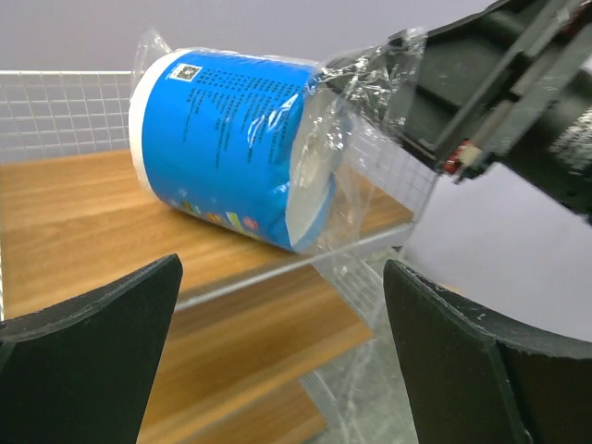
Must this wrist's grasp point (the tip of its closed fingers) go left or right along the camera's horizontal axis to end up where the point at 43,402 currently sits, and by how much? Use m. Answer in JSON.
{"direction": "left", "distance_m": 0.044}

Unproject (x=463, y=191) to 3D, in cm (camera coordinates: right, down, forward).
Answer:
(37.1, -7.1, 79.2)

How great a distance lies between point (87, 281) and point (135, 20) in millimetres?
270

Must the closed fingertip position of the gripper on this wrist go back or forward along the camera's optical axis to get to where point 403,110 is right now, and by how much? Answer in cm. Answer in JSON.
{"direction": "forward", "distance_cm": 2.6}

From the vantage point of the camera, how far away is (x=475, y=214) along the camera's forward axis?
781 millimetres

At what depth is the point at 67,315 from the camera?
0.086 meters

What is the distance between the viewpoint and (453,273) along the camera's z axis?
0.863 m

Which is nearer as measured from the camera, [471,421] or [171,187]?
[471,421]

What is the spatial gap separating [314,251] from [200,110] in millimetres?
122

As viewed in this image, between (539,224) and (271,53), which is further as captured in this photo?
(539,224)

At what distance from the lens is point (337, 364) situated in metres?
0.653

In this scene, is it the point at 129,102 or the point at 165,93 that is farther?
the point at 129,102

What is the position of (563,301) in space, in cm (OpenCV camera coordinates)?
(50.8, 14.5, 67.6)

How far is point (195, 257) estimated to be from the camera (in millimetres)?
234

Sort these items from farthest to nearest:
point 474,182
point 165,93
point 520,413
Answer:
point 474,182 → point 165,93 → point 520,413

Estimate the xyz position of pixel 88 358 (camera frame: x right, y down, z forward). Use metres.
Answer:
(-0.049, 0.032, 0.086)

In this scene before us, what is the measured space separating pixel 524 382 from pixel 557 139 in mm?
155

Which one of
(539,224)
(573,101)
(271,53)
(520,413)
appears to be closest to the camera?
(520,413)

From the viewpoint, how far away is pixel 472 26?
16.2 cm

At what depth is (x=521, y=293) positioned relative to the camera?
738 millimetres

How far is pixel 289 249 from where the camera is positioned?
0.240 m

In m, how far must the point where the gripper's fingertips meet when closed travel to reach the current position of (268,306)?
0.279

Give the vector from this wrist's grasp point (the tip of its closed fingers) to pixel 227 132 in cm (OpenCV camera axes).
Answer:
(-3.1, -6.7, 4.5)

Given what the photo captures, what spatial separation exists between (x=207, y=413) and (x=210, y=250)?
0.550 ft

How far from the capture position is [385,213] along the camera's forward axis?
0.309 meters

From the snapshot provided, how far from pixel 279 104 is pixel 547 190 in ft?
0.478

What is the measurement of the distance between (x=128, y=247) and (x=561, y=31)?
25.5 centimetres
